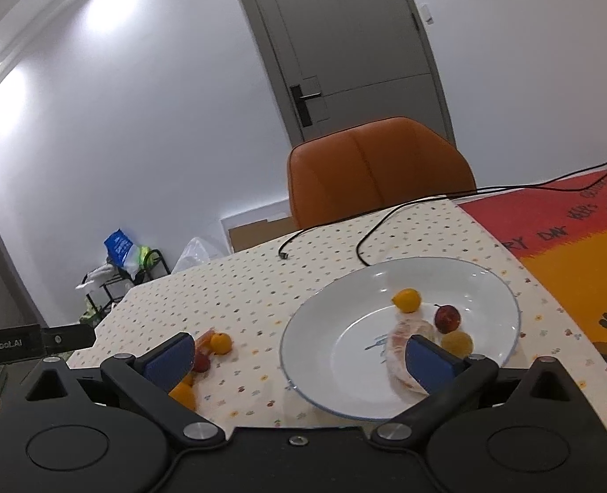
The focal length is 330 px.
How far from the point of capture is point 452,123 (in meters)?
1.59

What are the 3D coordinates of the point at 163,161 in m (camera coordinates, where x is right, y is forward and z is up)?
(-0.808, 1.757, 0.500)

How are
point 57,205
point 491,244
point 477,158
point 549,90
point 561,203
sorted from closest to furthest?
point 491,244
point 561,203
point 549,90
point 477,158
point 57,205

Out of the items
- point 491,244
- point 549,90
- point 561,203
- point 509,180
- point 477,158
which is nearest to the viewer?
point 491,244

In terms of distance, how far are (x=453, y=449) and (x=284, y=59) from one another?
5.906 feet

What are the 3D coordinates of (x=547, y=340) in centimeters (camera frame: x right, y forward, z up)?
(20.5, 21.3, -7.7)

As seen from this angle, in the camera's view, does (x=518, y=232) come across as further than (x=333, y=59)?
No

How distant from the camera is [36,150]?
171.4 centimetres

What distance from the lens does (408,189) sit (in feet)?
2.53

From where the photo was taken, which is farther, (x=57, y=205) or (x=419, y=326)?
(x=57, y=205)

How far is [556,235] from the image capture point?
34.8cm

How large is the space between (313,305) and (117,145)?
1920 mm

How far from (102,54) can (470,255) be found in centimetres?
218.5

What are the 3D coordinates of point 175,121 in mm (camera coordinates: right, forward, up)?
(-717, 1670, 709)

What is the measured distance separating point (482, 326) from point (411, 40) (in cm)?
172.8

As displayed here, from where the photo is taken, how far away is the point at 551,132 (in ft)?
2.54

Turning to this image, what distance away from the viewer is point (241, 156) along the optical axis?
5.726 ft

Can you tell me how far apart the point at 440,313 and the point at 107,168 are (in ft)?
6.88

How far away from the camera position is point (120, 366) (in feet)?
0.25

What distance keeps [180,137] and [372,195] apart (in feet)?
4.47

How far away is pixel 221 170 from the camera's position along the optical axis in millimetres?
1774

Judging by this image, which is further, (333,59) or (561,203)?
(333,59)

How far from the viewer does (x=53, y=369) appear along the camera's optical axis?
0.07 m
